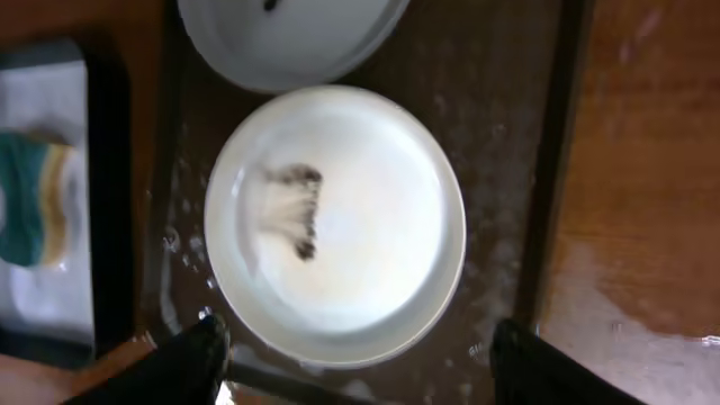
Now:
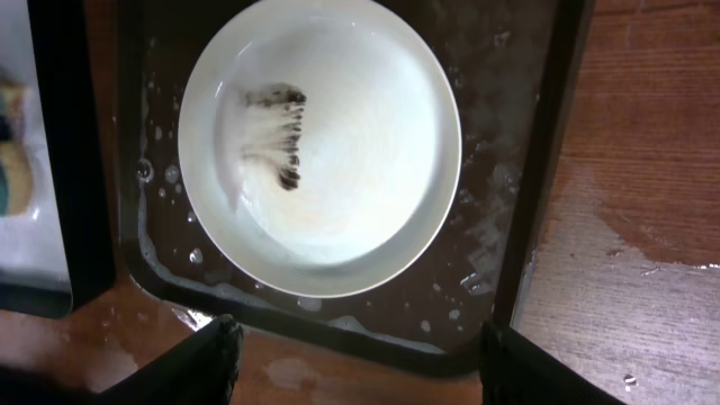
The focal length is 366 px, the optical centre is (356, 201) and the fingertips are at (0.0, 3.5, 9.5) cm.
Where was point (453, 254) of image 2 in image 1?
[463, 326]
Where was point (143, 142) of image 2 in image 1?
[171, 212]
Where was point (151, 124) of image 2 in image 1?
[179, 196]
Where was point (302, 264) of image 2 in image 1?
[316, 331]
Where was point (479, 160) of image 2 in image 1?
[482, 236]
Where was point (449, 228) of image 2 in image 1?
[457, 298]
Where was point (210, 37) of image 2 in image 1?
[238, 123]
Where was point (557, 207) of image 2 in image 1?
[558, 281]
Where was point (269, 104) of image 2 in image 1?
[288, 180]
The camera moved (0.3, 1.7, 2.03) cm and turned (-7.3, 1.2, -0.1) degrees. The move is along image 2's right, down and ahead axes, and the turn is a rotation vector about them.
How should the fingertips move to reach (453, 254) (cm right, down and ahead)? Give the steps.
Same point in image 1: (463, 326)
Lens distortion: small
Corrected for the turn = (463, 326) rotated by (7.3, -1.2, 0.1) degrees = (451, 275)
Disparity in y = 275 − 254 = 21 px
Pixels from centre = 275 − 201 = 74 px
Depth = (focal length × move down − pixels from centre × move ahead) / disparity = (366 × 1.7 − 74 × 2.03) / 21 = (622.2 − 150.22) / 21 = 471.98 / 21 = 22.5 cm
Right of the camera = (x − centre x) × depth / focal length = (453 − 356) × 22.5 / 366 = 6.0 cm
Down from the camera = (y − centre y) × depth / focal length = (254 − 201) × 22.5 / 366 = 3.3 cm
Offset = (right, down, depth) − fingertips = (6.0, 3.3, 22.5) − (0.0, 3.5, 9.5) = (6.0, -0.2, 13.0) cm
Would the fingertips close on that exact spot? no
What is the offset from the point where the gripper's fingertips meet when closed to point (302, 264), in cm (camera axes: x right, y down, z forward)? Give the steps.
Same point in image 1: (316, 331)
Lens distortion: small
Corrected for the turn = (316, 331) rotated by (7.3, -1.2, 0.1) degrees = (310, 281)
Disparity in y = 281 − 264 = 17 px
Pixels from centre = 281 − 201 = 80 px
Depth = (focal length × move down − pixels from centre × move ahead) / disparity = (366 × 1.7 − 80 × 2.03) / 17 = (622.2 − 162.4) / 17 = 459.8 / 17 = 27.0 cm
Right of the camera = (x − centre x) × depth / focal length = (302 − 356) × 27.0 / 366 = -4.0 cm
Down from the camera = (y − centre y) × depth / focal length = (264 − 201) × 27.0 / 366 = 4.6 cm
Offset = (right, down, depth) − fingertips = (-4.0, 4.6, 27.0) − (0.0, 3.5, 9.5) = (-4.0, 1.1, 17.5) cm
Would the fingertips close on that exact spot? no
